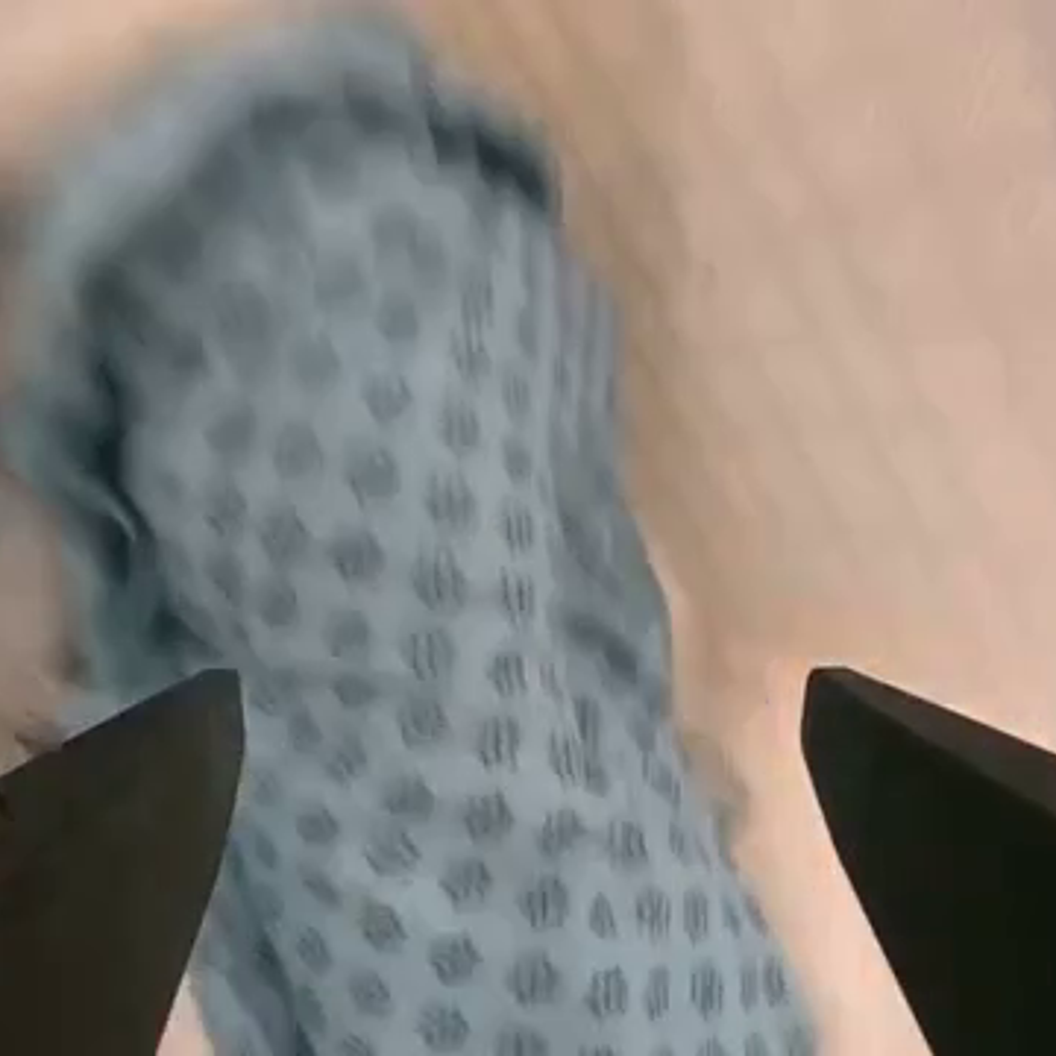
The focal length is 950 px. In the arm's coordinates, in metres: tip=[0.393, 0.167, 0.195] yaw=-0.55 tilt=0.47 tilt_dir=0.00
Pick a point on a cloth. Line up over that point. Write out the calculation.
Cloth: pixel (315, 441)
Spot straight below the gripper: (347, 601)
Gap right in the image ≈ -0.005 m
Gap up in the image ≈ 0.029 m
Image right, in the arm's axes = (cos(yaw), sin(yaw)) = (cos(-0.55), sin(-0.55)) = (0.853, -0.523)
Image up, in the arm's axes = (-sin(yaw), cos(yaw)) = (0.523, 0.853)
Move = gap right * image right + gap up * image up = -0.005 * (0.853, -0.523) + 0.029 * (0.523, 0.853) = (0.011, 0.027) m
Target = tip + move = (0.393, 0.167) + (0.011, 0.027) = (0.404, 0.194) m
Length of the move = sqrt(0.011^2 + 0.027^2) = 0.029 m
Lined up already (within 0.02 m)? 0.029 >= 0.02, so no
